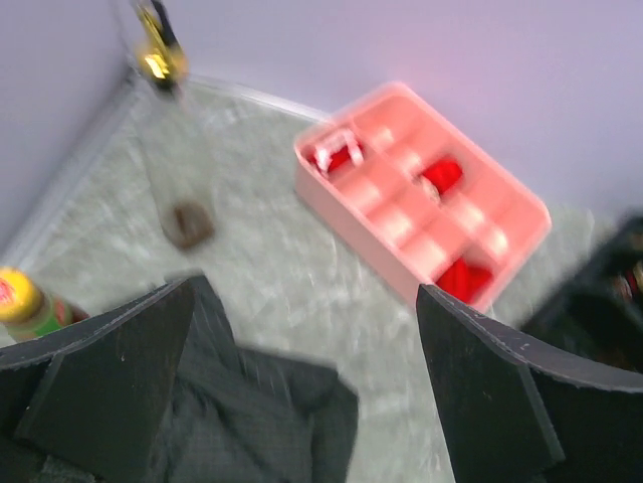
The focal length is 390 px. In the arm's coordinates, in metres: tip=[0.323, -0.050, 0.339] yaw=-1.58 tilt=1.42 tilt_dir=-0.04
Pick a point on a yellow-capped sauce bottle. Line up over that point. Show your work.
Yellow-capped sauce bottle: at (32, 312)
Where the gripper would land: (251, 394)
Offset right in the image ≈ -0.159 m
Offset up in the image ≈ 0.033 m
Image right, in the arm's axes = (cos(yaw), sin(yaw)) = (cos(-1.58), sin(-1.58)) = (-0.009, -1.000)
Image up, in the arm's axes = (-sin(yaw), cos(yaw)) = (1.000, -0.009)
Move = offset right · image right + offset up · image up = -0.159 · (-0.009, -1.000) + 0.033 · (1.000, -0.009) = (0.034, 0.159) m
New position = tip + move = (0.323, -0.050) + (0.034, 0.159) = (0.357, 0.109) m
Distance to move = √(0.034² + 0.159²) = 0.163 m
Lined up before the move (within 0.02 m)? 0.163 ≥ 0.02, so no
